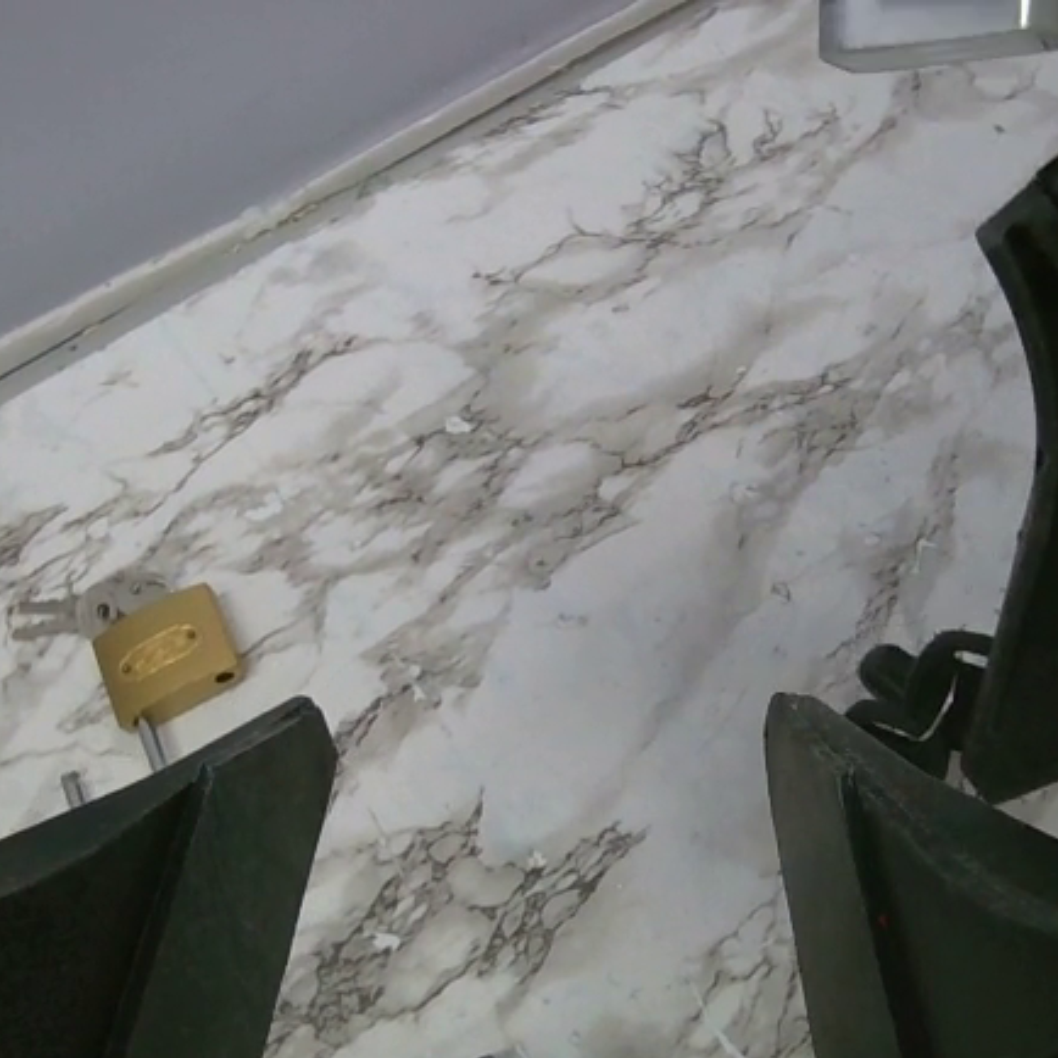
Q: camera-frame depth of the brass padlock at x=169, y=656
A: About 34.7 cm
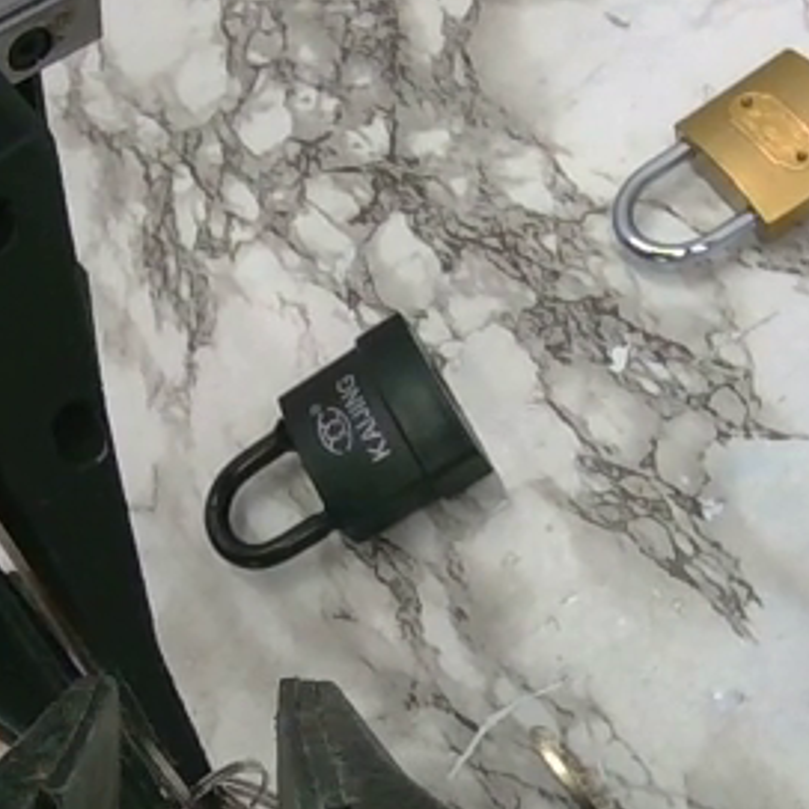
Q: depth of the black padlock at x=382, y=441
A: About 34.2 cm
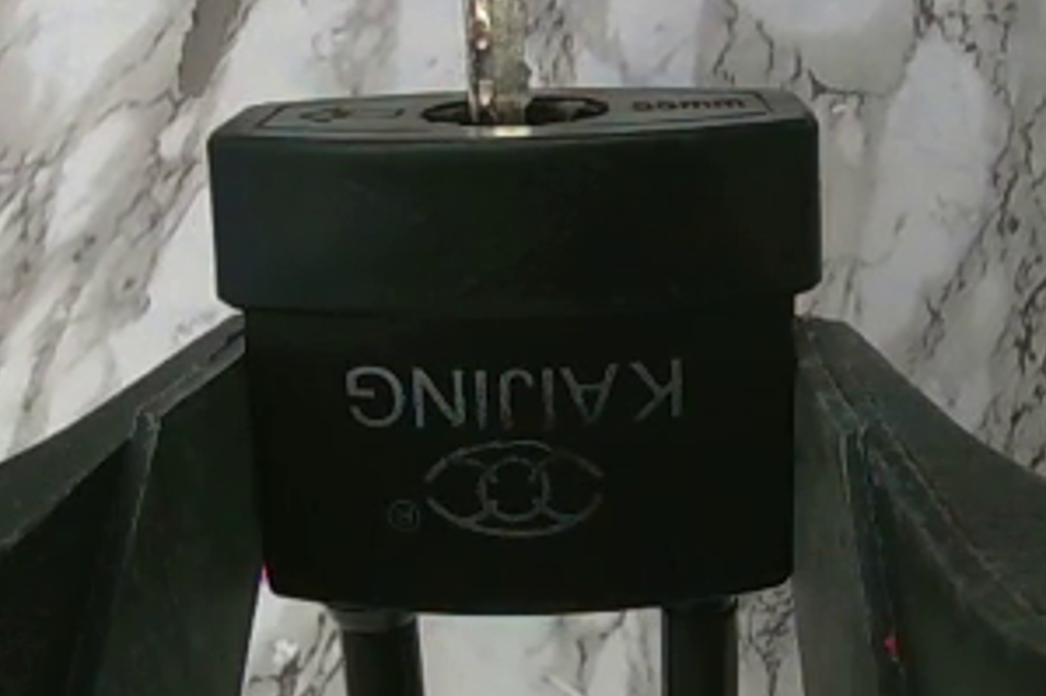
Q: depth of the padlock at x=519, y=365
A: About 12.3 cm
